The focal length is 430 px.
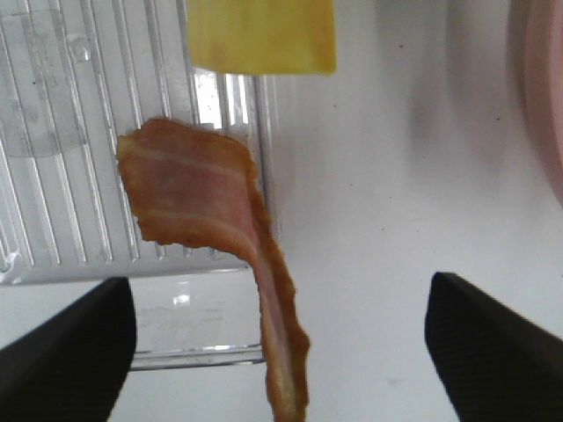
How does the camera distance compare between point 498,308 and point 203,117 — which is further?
point 203,117

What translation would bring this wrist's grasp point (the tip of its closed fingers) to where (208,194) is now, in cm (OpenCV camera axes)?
(-2.8, -3.1, 4.7)

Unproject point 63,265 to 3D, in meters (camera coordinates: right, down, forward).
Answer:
(-0.091, 0.031, 0.184)

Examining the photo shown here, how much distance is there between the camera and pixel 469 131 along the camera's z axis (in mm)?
171

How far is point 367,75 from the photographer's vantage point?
0.537 ft

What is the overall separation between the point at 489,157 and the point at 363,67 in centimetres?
6.3

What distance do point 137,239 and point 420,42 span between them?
135mm

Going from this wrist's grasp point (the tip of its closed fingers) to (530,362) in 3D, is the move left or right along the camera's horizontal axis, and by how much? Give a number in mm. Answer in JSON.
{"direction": "right", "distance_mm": 44}

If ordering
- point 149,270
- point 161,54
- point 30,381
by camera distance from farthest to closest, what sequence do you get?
point 149,270 → point 161,54 → point 30,381

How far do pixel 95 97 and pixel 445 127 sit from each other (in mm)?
134

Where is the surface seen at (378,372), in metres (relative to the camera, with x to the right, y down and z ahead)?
(0.046, 0.084, 0.203)

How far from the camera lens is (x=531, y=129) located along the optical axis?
170 millimetres

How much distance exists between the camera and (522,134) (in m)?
0.17

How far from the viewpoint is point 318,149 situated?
17.2cm

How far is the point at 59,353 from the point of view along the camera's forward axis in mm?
82

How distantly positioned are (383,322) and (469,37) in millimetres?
123

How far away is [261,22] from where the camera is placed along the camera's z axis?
0.336ft

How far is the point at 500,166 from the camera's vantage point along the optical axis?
0.17 m

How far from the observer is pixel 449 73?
164 mm

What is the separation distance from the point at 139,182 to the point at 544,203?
0.16 metres

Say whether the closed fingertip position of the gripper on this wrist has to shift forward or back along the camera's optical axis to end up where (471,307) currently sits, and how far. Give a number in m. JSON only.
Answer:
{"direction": "back", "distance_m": 0.024}

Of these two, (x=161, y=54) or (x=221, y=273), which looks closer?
(x=161, y=54)

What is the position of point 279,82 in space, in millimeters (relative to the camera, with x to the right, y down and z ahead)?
(0, -41, 164)

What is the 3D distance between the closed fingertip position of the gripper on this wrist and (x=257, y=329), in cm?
8.1

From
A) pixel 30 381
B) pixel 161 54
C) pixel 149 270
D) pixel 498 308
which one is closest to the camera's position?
pixel 30 381

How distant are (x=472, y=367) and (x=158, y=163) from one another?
122 millimetres

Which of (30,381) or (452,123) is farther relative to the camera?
(452,123)
